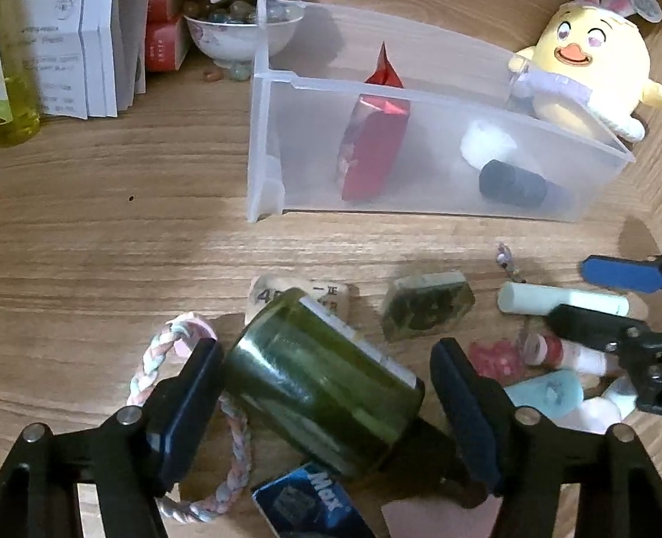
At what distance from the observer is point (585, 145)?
0.164 metres

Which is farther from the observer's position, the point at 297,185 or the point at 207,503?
the point at 297,185

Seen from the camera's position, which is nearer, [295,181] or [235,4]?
[295,181]

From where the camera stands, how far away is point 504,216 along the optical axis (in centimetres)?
21.5

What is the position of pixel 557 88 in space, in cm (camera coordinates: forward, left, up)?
(27.4, -22.9, 17.8)

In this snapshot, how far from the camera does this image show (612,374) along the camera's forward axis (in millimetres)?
145

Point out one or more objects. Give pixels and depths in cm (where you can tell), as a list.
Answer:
- green glass bottle (322, 388)
- clear plastic bin (264, 149)
- white cap (489, 143): 15.9 cm
- blue Max card (322, 528): 9.2 cm
- red pouch (375, 138): 14.8 cm
- braided cord (212, 435)

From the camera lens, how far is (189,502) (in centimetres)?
9.4

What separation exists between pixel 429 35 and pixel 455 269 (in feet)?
0.667

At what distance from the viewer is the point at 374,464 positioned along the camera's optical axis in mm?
89

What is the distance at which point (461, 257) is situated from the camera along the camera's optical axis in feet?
0.614

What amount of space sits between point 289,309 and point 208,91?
22.9 centimetres

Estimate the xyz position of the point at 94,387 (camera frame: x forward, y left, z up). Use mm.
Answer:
(110, 90, -47)

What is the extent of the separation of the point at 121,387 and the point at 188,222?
8.7 centimetres

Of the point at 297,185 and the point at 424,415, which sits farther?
the point at 297,185

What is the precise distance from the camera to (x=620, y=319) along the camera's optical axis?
4.95 inches

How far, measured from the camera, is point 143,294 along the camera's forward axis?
0.138 m

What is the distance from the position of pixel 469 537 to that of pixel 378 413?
0.232 feet
